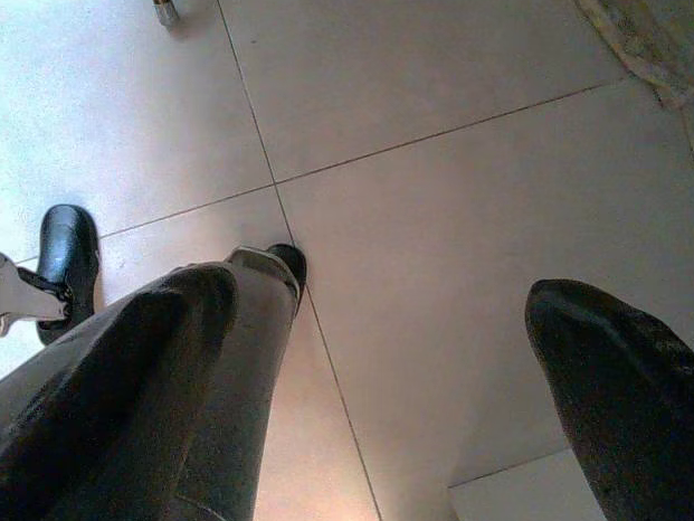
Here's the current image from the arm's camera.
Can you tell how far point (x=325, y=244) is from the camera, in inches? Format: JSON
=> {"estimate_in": 24.1}
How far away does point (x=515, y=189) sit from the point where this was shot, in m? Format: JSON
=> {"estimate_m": 0.621}
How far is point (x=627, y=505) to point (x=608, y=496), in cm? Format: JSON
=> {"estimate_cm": 0.5}
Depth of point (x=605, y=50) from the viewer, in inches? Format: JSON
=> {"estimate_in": 24.4}
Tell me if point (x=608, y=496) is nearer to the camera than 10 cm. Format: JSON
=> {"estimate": true}
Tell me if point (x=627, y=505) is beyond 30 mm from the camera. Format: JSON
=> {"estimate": true}
